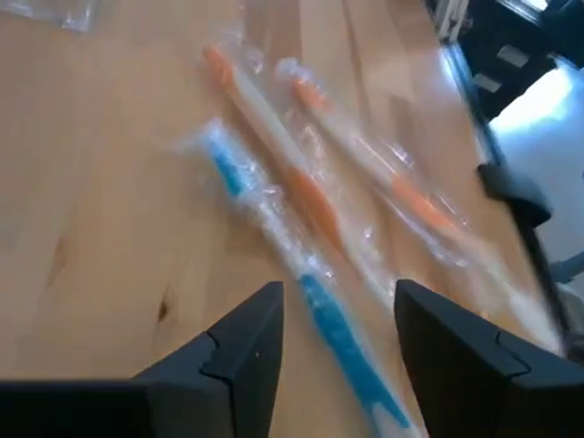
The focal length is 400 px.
### My hand camera: how far up or down to the toothbrush seen at [247, 183] from my aim? Use inches.
0.6 inches up

### Please report the left/right offset of the toothbrush seen at [247, 183] from the gripper. Use inches.
1.4 inches to the left

### How far into the scene is the toothbrush seen at [247, 183], counting from the camera? Use inches.
approx. 6.3 inches

